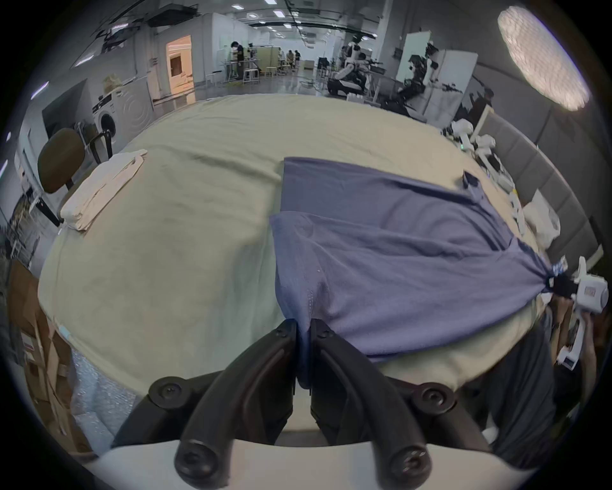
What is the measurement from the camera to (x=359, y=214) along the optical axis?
0.239 metres

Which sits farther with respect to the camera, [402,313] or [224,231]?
[224,231]

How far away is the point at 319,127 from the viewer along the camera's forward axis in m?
0.438

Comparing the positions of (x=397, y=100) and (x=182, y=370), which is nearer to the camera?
(x=182, y=370)

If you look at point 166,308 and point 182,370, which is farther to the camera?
point 166,308

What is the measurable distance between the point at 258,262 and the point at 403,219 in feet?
0.698

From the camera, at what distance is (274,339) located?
81mm

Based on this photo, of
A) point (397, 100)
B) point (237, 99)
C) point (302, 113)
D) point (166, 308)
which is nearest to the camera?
point (166, 308)

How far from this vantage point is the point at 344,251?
19.5 cm

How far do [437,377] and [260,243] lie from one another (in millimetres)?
268

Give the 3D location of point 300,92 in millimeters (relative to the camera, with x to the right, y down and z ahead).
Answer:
(-132, -3189, 2873)

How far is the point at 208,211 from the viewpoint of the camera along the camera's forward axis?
0.759 ft

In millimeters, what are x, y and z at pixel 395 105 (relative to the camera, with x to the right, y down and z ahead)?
(1241, -1957, 1818)

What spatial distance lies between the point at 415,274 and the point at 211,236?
0.255 m

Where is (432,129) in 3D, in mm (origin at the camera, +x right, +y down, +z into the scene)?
(768, -710, 769)

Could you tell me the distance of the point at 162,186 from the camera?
25.6 centimetres

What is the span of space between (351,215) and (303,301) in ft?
0.535

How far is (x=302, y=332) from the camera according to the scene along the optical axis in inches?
3.65

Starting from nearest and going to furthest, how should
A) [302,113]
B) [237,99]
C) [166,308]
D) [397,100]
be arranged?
[166,308] → [302,113] → [237,99] → [397,100]

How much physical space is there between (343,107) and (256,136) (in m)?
0.531

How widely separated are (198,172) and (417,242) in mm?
381

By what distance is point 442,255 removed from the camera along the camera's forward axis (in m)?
0.213

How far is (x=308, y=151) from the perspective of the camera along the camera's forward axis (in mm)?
346
